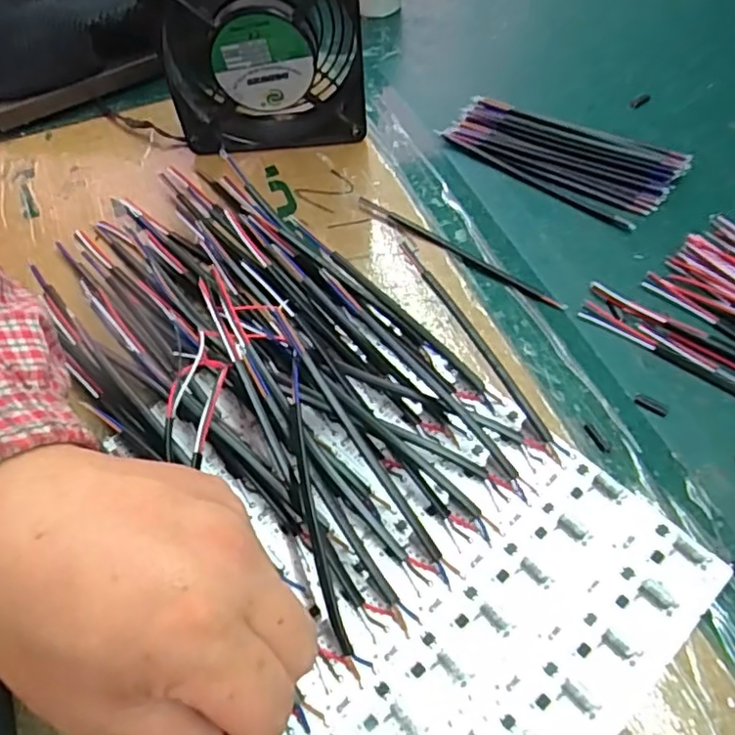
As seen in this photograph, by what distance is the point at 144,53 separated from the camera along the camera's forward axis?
1.491ft

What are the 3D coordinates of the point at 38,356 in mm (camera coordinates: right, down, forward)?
(-119, -4, 225)

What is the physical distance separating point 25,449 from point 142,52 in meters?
0.366

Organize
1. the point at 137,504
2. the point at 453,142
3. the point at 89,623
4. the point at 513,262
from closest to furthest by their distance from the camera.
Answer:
the point at 89,623, the point at 137,504, the point at 513,262, the point at 453,142

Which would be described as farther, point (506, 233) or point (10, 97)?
point (10, 97)

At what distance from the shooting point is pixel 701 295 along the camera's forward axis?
1.093ft

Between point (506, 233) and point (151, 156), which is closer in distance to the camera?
point (506, 233)

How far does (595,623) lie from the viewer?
248 mm

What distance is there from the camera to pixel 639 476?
28.6 centimetres

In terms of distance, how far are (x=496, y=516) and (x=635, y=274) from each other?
0.170 m

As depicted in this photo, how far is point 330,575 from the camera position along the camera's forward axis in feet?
0.860

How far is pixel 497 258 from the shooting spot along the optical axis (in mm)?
362

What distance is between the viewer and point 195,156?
41.7cm

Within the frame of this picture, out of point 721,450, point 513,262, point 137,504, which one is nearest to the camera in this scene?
point 137,504

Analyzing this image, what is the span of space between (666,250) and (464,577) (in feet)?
0.730

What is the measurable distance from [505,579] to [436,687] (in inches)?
2.01

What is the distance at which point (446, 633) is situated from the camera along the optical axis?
0.818 feet

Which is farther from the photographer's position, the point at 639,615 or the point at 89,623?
the point at 639,615

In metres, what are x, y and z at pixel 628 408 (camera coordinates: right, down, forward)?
(0.128, 0.020, 0.304)

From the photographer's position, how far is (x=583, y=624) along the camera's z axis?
0.248 m

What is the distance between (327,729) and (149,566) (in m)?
0.108

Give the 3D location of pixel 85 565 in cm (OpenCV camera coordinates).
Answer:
(-8.0, 5.6, 17.5)

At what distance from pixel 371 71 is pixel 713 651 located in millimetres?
430
